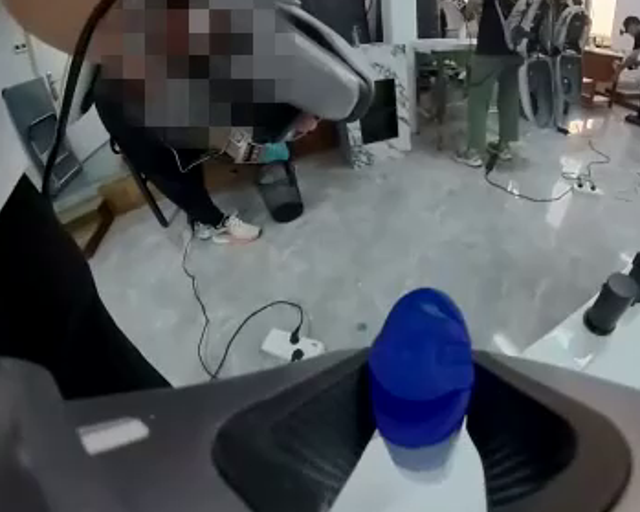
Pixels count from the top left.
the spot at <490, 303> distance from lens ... 0.924 m
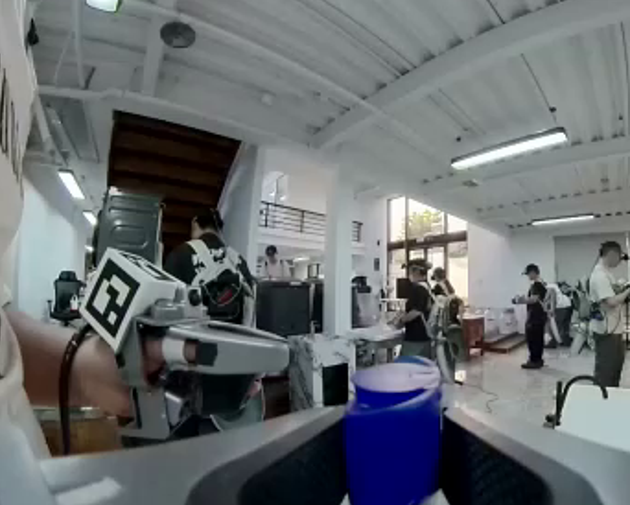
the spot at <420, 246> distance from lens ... 5.301 m
